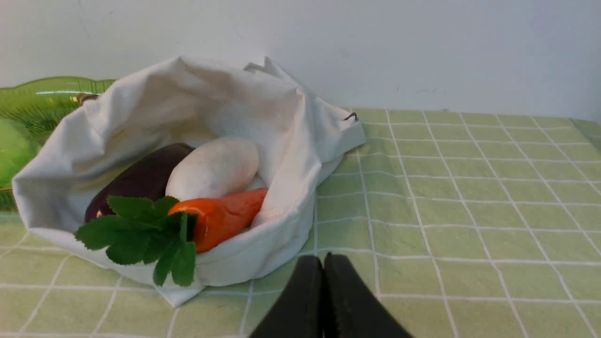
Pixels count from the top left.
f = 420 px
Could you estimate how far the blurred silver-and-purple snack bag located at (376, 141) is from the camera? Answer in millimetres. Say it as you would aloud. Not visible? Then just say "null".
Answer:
null
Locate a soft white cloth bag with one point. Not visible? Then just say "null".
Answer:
(281, 122)
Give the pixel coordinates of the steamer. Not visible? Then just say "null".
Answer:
null
